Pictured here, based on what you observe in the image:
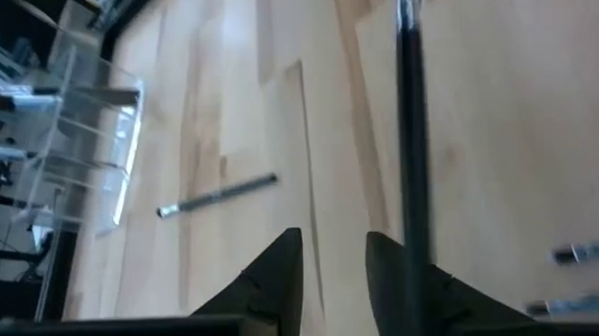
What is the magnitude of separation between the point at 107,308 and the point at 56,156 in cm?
15.5

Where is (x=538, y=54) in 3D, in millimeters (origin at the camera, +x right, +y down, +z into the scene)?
(100, -48, 151)

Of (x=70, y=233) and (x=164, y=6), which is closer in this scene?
(x=70, y=233)

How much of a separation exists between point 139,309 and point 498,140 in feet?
0.947

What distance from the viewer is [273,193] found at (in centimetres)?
23.2

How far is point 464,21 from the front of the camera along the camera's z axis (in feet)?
0.589

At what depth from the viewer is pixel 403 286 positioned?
7.5 cm

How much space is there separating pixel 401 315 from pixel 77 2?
466.3 cm

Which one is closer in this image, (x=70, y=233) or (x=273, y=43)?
(x=273, y=43)

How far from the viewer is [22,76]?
4.238 meters

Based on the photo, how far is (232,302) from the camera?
0.063m

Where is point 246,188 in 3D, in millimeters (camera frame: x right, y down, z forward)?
(-37, 14, 250)

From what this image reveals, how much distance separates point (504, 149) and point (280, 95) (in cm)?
15.3

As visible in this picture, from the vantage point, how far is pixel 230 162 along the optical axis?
0.893 feet

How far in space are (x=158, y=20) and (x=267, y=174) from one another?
33.9 cm

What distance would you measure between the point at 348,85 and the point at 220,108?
130mm

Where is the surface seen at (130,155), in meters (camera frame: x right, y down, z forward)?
(-0.183, -0.014, 0.396)

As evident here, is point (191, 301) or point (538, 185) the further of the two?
point (191, 301)

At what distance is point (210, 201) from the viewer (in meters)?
0.275

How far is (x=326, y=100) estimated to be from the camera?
0.226 metres

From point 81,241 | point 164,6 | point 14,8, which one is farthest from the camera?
point 14,8

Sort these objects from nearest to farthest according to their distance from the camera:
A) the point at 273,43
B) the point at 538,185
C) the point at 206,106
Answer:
the point at 538,185
the point at 273,43
the point at 206,106

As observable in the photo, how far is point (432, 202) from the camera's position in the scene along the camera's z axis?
0.162 metres
